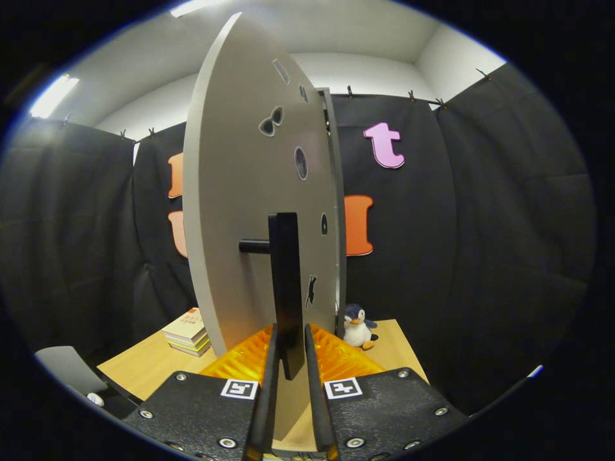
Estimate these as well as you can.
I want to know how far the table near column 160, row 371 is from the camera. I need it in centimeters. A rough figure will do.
Around 41 cm.
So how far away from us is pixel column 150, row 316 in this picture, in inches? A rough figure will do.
Around 33 in.
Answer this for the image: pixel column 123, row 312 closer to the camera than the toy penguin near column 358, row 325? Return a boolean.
False
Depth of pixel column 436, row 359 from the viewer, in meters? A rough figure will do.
Around 0.88 m.
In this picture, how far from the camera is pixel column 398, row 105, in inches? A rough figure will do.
Around 35 in.
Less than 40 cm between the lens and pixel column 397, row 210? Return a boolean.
False
